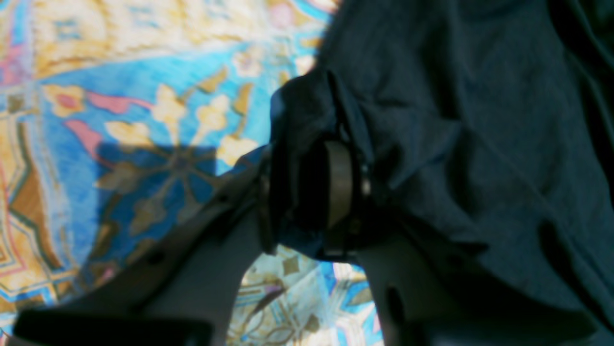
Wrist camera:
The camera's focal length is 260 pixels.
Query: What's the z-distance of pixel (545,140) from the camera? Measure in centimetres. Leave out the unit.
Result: 14.6
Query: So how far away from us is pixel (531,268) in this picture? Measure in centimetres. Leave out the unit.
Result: 14.3
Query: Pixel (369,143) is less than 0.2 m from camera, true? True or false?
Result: True.
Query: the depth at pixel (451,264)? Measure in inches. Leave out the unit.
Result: 2.4
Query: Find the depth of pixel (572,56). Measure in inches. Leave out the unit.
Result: 5.8
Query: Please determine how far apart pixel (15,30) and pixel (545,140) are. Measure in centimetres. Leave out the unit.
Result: 25.1
